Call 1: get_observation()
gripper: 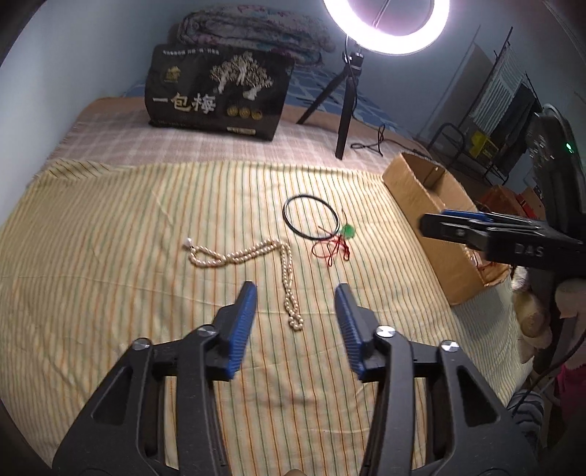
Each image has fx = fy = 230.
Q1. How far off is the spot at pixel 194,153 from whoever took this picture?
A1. 0.281 m

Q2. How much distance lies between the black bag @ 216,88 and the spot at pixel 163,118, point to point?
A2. 0.106 m

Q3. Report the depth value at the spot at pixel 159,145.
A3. 0.273 m

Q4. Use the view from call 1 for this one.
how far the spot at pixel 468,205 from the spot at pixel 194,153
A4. 0.493 m

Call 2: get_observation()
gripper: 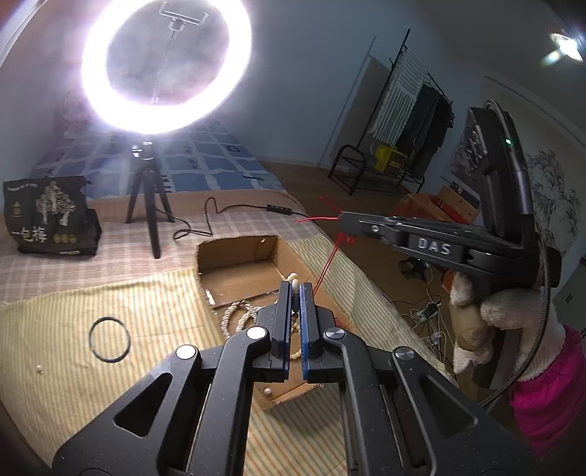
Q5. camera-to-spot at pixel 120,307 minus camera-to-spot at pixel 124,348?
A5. 0.042 m

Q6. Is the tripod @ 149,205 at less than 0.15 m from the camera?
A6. nope

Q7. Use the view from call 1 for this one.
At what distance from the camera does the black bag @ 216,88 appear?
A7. 0.282 m

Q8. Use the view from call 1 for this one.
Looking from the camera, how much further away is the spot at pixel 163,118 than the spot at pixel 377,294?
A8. 0.074 m

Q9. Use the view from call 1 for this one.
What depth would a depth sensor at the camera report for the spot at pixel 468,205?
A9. 0.346 m

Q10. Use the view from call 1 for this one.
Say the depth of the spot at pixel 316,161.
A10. 0.350 m

